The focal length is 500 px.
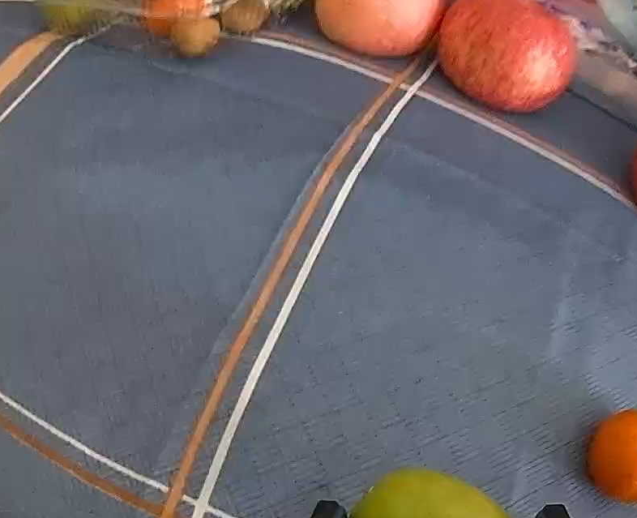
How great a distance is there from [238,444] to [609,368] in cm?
15.5

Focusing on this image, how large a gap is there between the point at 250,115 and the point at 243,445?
0.155 metres

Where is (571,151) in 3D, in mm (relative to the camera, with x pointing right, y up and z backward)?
(141, 69, -260)

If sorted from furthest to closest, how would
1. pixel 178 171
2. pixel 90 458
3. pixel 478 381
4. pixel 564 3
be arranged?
pixel 564 3
pixel 178 171
pixel 478 381
pixel 90 458

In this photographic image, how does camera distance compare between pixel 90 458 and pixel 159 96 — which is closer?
pixel 90 458

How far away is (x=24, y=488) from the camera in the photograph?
0.461 ft

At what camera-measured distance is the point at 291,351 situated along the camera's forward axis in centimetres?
17.7

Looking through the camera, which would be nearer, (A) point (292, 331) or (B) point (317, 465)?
(B) point (317, 465)

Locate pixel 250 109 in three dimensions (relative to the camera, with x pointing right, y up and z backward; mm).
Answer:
(-36, 75, -241)

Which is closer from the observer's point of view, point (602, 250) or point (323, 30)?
point (602, 250)

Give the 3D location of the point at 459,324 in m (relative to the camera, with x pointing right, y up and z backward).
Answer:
(0.055, -0.025, -0.188)

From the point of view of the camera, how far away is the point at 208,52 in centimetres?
26.4

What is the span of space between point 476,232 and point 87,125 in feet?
0.647

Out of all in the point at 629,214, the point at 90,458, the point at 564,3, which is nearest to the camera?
the point at 90,458

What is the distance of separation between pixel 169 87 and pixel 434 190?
148 mm

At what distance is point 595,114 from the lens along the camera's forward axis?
0.961 ft

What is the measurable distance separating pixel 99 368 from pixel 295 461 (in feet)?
0.260

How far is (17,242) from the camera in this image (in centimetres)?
19.2

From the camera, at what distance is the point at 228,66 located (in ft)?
0.853

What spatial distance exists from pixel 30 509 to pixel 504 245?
21.8 centimetres

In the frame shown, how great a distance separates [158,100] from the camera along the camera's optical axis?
0.242m

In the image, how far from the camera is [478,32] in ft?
0.794

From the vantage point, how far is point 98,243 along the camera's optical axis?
0.195 meters
